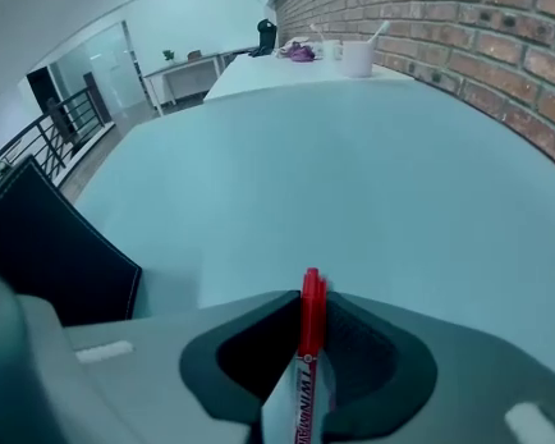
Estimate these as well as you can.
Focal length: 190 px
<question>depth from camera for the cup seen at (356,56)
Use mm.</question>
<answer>358 millimetres.</answer>
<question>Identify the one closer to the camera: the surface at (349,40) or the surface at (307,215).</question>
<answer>The surface at (307,215).</answer>
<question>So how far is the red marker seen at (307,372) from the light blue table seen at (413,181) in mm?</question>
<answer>179 millimetres.</answer>
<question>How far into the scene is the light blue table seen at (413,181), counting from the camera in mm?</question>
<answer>154 millimetres.</answer>
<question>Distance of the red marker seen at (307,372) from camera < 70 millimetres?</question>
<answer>No.</answer>
